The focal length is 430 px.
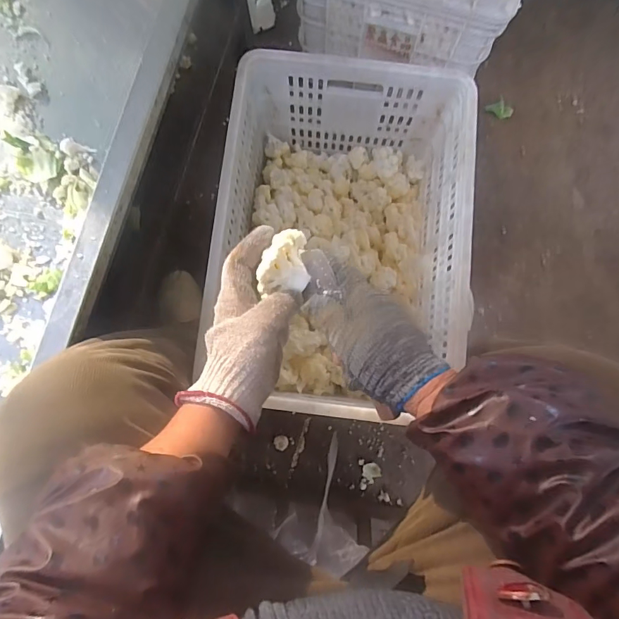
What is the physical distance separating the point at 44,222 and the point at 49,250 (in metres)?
0.038

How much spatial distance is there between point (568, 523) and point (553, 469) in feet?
0.104

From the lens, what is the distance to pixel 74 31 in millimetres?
554

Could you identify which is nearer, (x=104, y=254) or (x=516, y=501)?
(x=516, y=501)

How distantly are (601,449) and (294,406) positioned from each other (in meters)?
0.349

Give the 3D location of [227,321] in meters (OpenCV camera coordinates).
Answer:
(-0.071, 0.010, 0.368)

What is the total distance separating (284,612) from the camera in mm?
252

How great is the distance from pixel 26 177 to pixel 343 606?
0.583 meters

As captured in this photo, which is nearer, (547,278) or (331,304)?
(331,304)

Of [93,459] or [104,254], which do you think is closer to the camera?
[93,459]

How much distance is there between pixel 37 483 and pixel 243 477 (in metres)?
0.513

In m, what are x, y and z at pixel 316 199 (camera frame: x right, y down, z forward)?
(0.013, -0.203, 0.786)

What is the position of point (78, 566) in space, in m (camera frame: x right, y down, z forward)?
(-0.141, 0.158, 0.261)

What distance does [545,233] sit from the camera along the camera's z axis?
0.878 metres

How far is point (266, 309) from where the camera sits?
366 mm

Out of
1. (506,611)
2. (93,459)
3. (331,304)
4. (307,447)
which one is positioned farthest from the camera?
(307,447)

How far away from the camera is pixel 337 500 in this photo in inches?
31.03

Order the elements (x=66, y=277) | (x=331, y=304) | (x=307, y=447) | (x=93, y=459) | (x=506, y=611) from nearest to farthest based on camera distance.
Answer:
(x=506, y=611) < (x=93, y=459) < (x=331, y=304) < (x=66, y=277) < (x=307, y=447)

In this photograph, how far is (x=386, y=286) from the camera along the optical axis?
2.377ft

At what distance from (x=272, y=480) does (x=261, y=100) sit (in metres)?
0.667

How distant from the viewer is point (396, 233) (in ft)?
2.524

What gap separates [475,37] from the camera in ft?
2.180

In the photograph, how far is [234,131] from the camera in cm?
59.8
